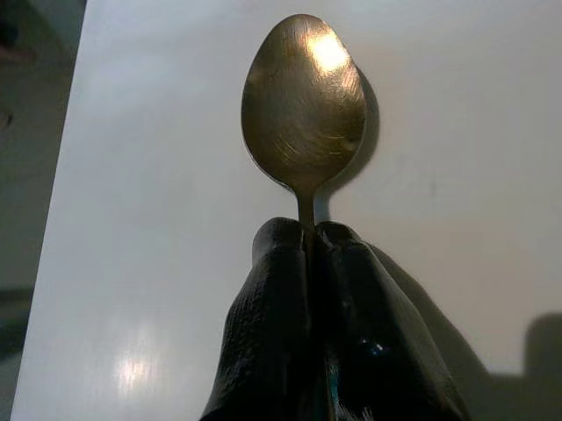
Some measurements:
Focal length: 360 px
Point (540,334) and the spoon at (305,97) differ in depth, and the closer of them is point (540,334).
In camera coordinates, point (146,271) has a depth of 114 mm.
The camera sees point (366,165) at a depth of 112 mm.
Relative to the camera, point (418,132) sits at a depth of 115 mm.
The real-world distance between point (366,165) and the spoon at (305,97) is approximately 30 mm.
